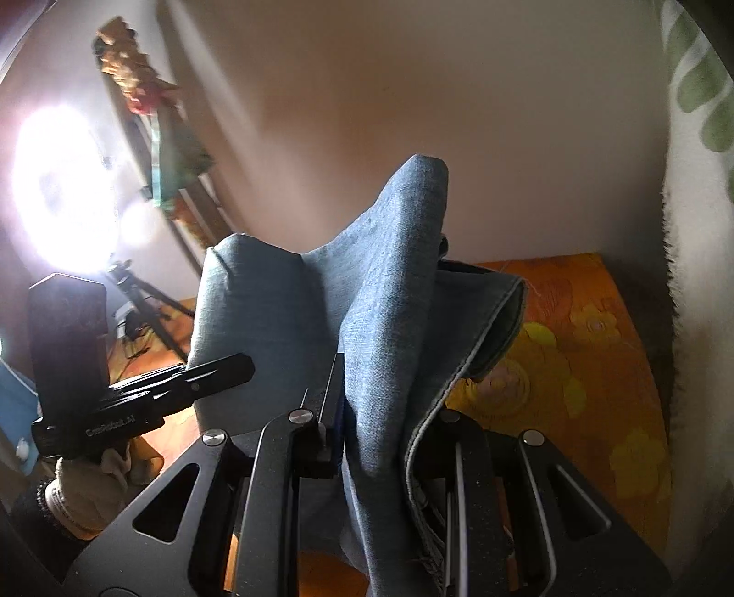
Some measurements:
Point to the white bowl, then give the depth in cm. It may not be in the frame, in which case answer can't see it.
can't see it
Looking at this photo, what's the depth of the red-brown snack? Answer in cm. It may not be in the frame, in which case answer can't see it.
can't see it
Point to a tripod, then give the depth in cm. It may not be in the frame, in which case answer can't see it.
(142, 303), 32.5 centimeters
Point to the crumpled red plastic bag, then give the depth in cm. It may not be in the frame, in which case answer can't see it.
can't see it
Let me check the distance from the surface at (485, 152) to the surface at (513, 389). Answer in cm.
22.5
